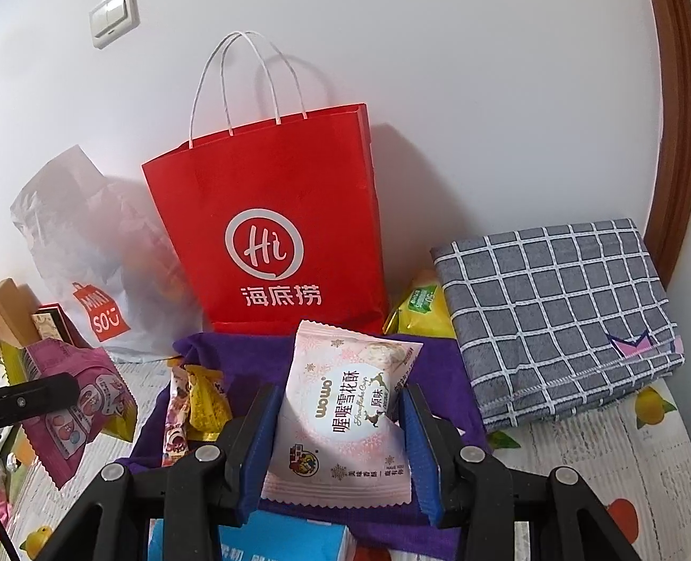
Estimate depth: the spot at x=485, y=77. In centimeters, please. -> Relative to the camera, the spot at x=485, y=77 sits at a depth of 31.0 centimetres.
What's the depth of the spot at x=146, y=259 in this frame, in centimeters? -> The spot at x=146, y=259 lies at roughly 36.0 centimetres from the camera.
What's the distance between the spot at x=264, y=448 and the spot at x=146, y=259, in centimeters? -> Measured point to point, the spot at x=264, y=448 and the spot at x=146, y=259 are 36.4 centimetres apart.
